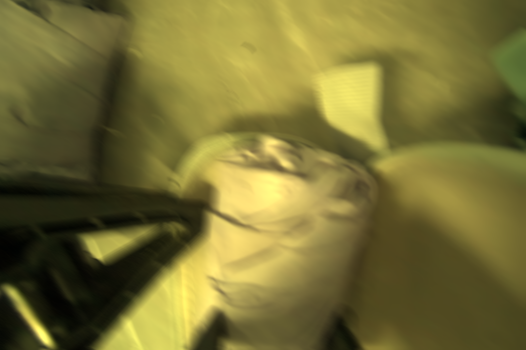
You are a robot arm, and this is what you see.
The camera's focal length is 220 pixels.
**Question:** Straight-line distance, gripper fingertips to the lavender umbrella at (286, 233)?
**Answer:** 4.4 cm

